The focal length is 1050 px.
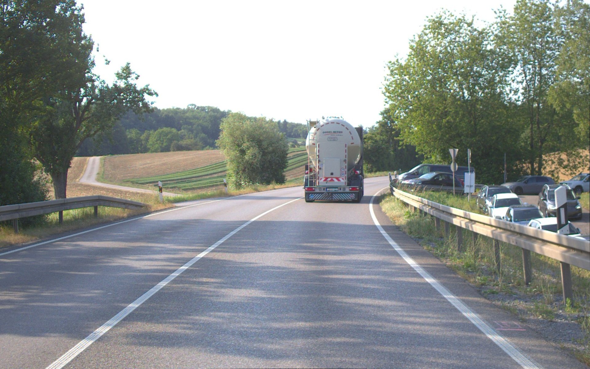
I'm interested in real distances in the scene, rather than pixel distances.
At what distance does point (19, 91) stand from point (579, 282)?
22.6 m

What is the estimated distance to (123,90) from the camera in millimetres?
58901

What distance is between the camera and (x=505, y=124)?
258ft

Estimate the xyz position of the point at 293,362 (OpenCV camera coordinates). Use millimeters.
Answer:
(4, 1409, 8223)

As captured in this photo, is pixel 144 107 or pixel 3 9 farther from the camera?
pixel 144 107

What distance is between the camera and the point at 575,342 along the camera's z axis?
938 centimetres

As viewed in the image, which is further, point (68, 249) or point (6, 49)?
point (6, 49)

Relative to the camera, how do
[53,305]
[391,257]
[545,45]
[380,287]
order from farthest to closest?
[545,45], [391,257], [380,287], [53,305]

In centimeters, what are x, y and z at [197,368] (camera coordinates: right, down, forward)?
(-73, 141, 796)

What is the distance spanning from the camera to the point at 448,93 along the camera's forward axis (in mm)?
77612

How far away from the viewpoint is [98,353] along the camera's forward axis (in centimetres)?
856

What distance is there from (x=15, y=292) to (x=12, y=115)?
17743 millimetres

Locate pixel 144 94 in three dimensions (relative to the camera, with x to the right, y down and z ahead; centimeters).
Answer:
(-851, -494, 6041)

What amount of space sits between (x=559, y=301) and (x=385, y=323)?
290 cm

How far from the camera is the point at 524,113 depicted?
78333 millimetres

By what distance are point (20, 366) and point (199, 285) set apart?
5.64 metres

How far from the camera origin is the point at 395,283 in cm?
1385

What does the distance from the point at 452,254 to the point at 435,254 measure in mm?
298

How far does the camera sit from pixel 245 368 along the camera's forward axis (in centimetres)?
794

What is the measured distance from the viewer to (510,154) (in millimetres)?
79478

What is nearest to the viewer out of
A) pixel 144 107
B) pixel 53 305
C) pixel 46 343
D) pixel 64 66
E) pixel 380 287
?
pixel 46 343

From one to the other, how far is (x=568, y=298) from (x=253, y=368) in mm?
5934

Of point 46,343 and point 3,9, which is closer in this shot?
point 46,343
